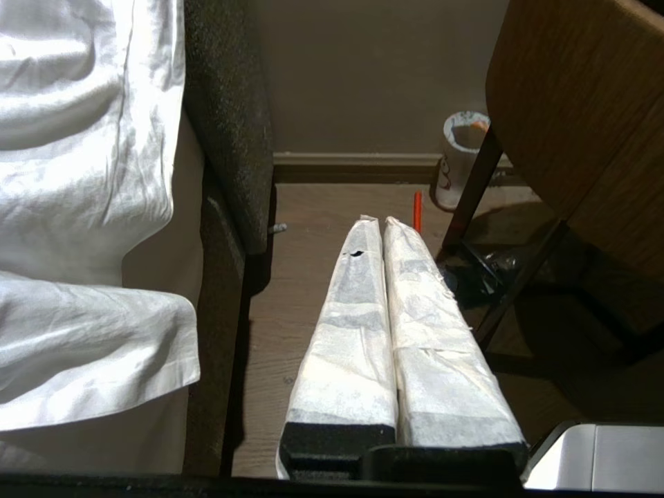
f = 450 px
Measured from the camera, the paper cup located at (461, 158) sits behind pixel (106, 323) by 567 mm.
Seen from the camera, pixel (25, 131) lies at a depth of 216 mm.
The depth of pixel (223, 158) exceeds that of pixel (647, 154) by 238 mm.
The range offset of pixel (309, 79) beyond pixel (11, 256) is 545 mm.
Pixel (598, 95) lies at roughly 284 mm from the camera.
